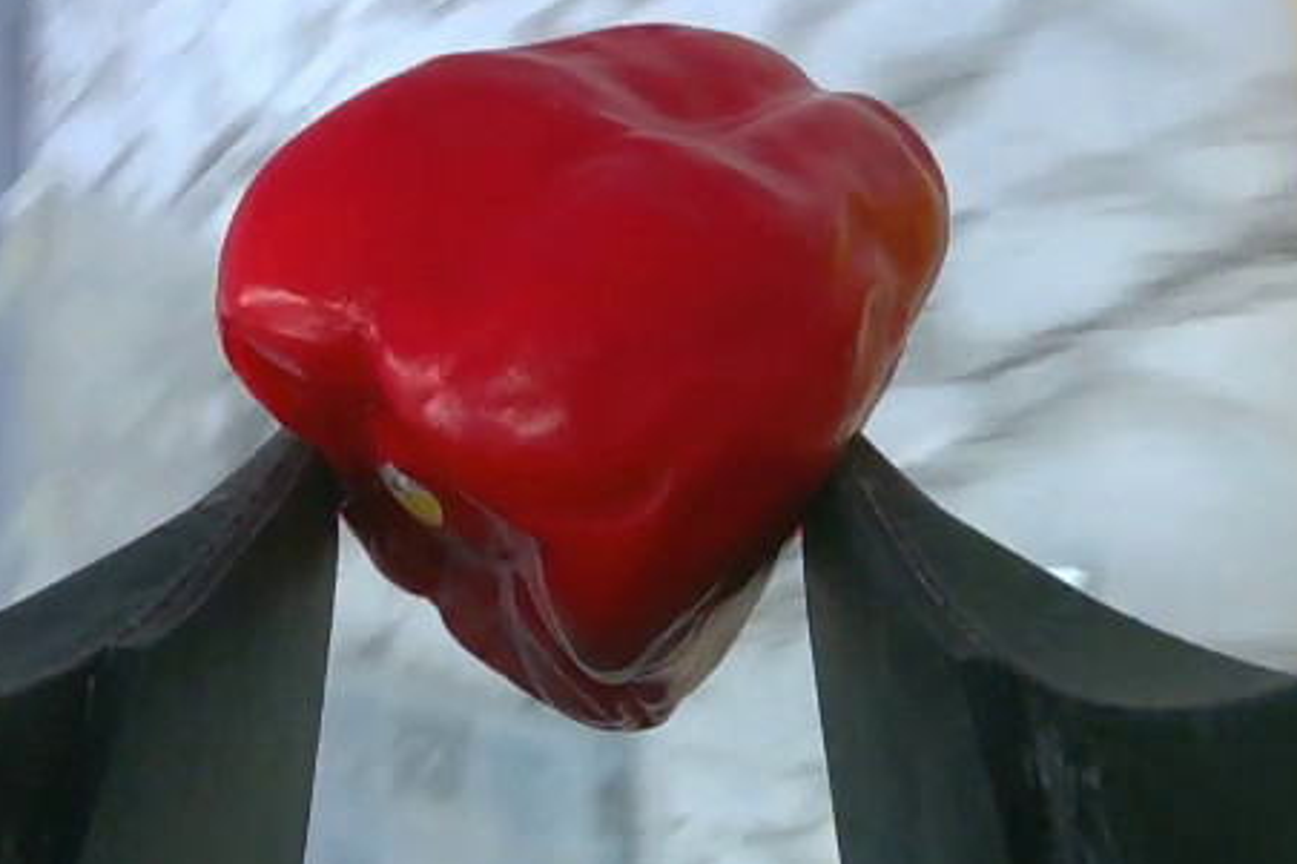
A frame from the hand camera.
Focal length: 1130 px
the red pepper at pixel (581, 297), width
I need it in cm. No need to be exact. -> Just about 7 centimeters.
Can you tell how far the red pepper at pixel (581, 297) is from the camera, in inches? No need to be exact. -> It's about 4 inches away.
